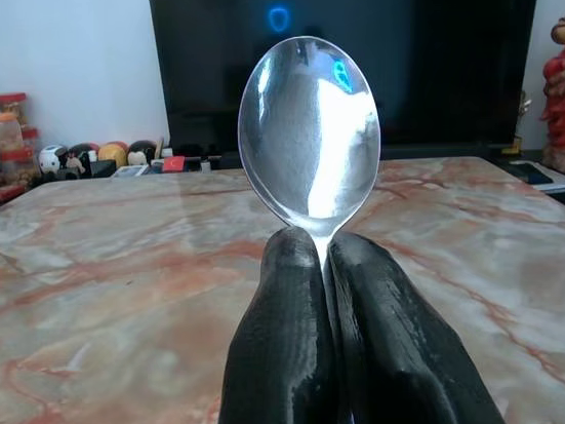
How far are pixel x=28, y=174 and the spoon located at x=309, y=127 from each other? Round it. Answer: 145 cm
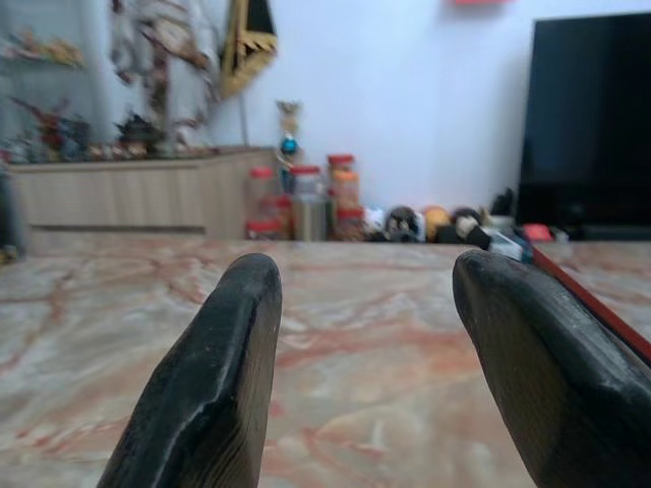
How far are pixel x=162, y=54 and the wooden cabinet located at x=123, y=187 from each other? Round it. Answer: 45 cm
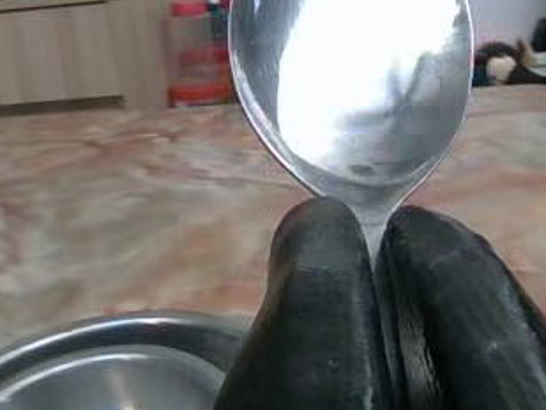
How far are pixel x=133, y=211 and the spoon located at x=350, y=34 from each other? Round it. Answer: 51 cm
